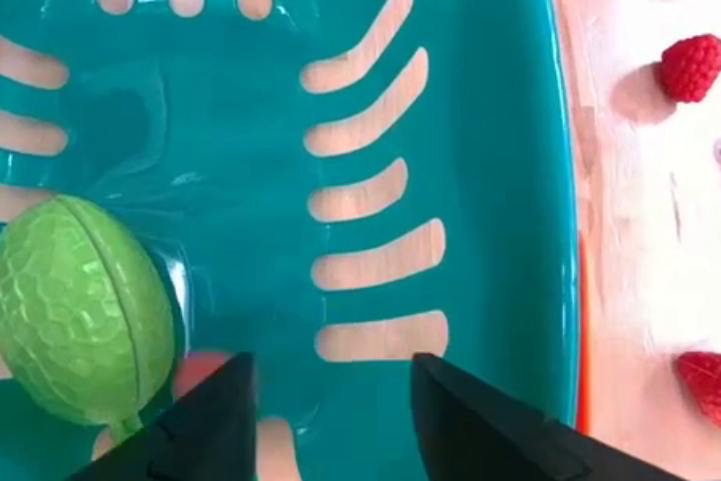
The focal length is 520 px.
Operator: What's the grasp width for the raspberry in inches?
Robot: 1.0 inches
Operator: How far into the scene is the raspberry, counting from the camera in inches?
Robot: 8.6 inches
